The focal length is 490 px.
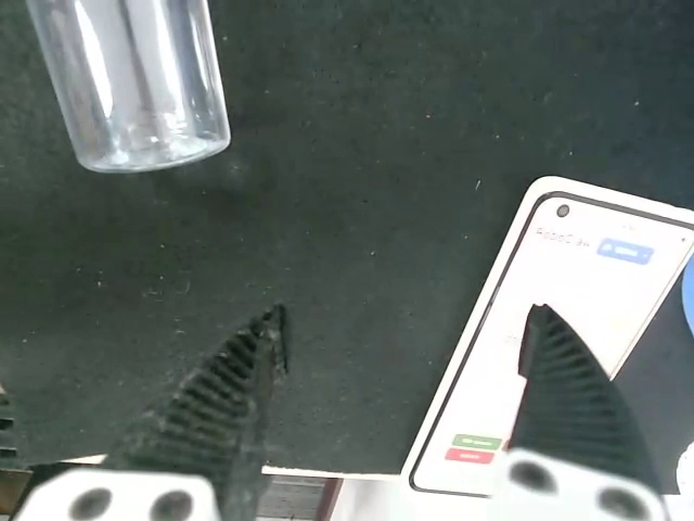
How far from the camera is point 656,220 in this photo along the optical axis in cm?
18.9

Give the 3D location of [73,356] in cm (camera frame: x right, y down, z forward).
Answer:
(-10.6, 3.9, 19.5)

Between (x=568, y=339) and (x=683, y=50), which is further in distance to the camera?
(x=683, y=50)

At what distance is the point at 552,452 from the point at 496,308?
124mm

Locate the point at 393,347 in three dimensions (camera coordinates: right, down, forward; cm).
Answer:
(2.2, 3.9, 20.8)

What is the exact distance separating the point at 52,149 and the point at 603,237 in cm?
19.8

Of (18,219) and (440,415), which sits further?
(440,415)

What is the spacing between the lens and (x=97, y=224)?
0.563ft

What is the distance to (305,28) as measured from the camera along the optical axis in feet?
0.49

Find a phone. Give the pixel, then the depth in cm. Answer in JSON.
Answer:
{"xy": [528, 284], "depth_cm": 19.7}

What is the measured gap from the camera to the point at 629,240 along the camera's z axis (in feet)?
0.63

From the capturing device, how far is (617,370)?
22.1 cm

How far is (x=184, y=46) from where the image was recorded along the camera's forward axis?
0.12m

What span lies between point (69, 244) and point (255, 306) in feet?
0.23

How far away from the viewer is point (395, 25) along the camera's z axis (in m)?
0.15

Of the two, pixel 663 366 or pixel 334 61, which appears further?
pixel 663 366

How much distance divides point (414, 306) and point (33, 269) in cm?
14.3

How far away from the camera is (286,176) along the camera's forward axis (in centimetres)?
17.0
